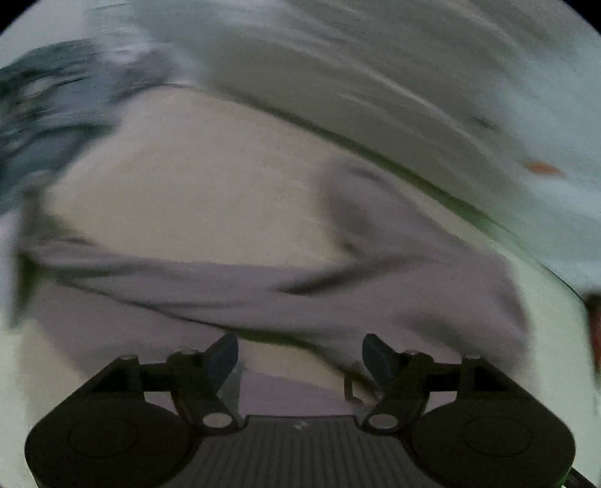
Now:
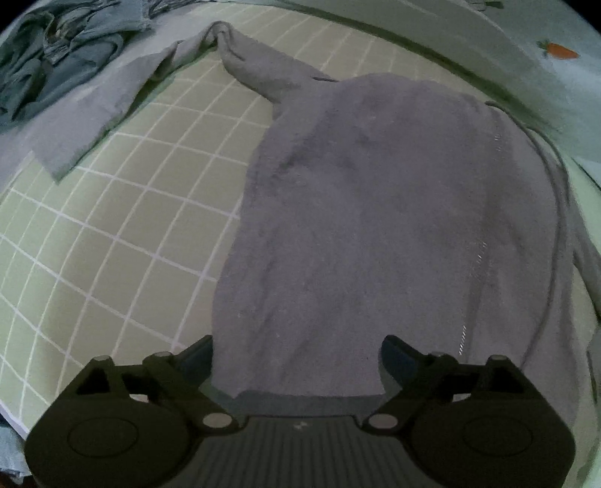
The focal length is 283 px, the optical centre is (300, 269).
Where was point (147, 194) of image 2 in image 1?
hidden
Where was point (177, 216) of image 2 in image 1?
hidden
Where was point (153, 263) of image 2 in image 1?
hidden
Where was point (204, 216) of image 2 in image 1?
hidden
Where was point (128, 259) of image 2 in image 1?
hidden
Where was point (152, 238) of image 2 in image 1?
hidden
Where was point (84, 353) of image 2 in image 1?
out of view
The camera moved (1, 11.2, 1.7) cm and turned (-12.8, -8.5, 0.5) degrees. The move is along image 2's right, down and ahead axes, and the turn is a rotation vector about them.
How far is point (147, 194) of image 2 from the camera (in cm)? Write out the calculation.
Match in image 1: hidden, so can't triangulate
Estimated depth ≈ 16.5 cm
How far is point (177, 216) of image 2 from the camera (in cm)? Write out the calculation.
Match in image 1: hidden, so can't triangulate
Estimated depth ≈ 16.4 cm
